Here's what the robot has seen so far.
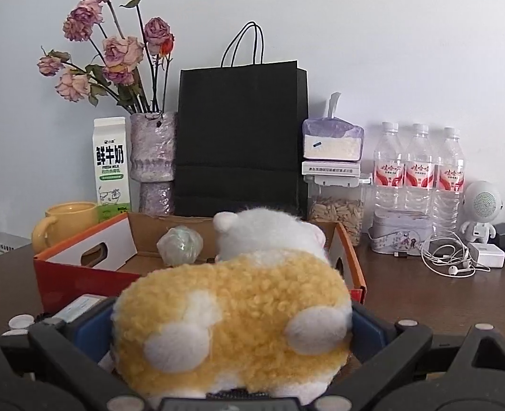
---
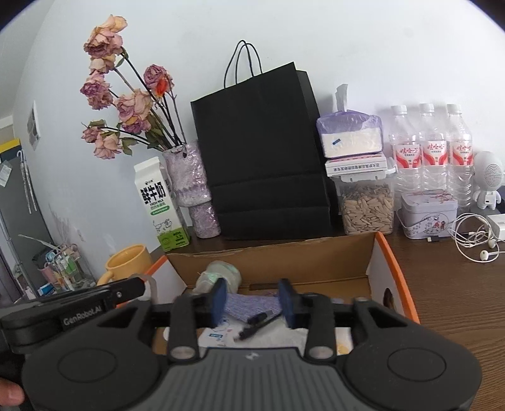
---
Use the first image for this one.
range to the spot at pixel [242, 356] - 10 cm
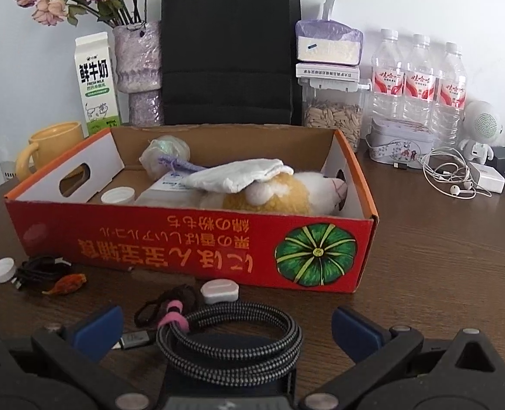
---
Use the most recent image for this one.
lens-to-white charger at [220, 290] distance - 23 cm
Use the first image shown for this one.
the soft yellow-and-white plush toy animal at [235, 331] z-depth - 11 cm
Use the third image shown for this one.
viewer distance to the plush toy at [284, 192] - 24 cm
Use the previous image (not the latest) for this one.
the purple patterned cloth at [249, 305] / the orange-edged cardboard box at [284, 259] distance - 9 cm
